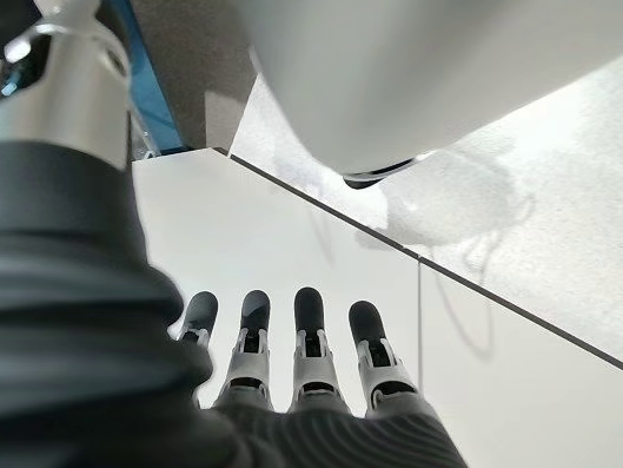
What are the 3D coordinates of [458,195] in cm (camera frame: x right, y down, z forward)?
(22.9, -6.2, 62.4)

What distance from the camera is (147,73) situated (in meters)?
0.39

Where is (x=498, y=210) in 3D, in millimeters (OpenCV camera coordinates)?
(284, -37, 618)

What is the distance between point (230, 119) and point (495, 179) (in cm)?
44.1

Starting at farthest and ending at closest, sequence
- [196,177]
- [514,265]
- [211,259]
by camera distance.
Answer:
1. [514,265]
2. [196,177]
3. [211,259]

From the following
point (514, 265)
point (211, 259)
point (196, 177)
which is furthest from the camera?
point (514, 265)

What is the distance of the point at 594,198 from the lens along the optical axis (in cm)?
58.5

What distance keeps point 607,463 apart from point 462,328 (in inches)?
5.93

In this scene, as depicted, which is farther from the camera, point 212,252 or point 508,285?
point 508,285

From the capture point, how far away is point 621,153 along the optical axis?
1.833ft

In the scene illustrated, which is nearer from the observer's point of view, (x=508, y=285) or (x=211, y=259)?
(x=211, y=259)

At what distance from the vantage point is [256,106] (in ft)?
2.13

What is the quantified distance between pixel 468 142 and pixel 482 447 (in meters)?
0.44

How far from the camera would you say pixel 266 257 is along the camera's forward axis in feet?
1.22

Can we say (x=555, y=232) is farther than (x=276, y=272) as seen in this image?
Yes

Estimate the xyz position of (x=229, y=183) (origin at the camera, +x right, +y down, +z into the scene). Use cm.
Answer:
(-11.4, -7.0, 49.7)

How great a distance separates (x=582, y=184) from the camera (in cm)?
58.3

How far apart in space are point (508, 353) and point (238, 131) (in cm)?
51.5

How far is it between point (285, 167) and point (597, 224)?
1.537 feet

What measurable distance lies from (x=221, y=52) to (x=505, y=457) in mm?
650

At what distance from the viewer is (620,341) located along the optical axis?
2.062 feet

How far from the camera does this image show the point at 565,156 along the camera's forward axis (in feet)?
1.89

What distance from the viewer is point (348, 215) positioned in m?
0.66
